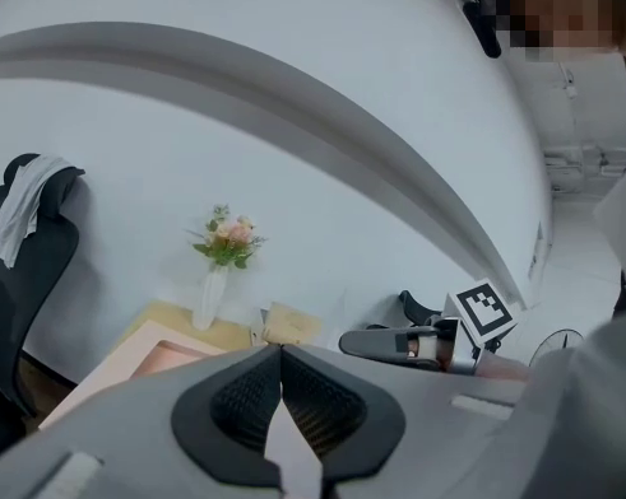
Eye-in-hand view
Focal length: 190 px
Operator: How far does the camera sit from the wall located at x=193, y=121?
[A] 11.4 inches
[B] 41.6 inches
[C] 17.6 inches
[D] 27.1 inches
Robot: C
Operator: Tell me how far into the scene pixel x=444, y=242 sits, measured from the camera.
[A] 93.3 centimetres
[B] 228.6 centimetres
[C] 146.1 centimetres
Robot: A
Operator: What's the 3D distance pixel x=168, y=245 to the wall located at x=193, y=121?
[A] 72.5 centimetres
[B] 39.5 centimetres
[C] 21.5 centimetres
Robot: B
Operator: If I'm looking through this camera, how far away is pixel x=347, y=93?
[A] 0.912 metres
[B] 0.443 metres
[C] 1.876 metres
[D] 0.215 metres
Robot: B
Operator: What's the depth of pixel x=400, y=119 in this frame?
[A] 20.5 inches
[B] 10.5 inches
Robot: A
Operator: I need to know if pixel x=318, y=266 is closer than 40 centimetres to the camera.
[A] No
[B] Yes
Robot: A
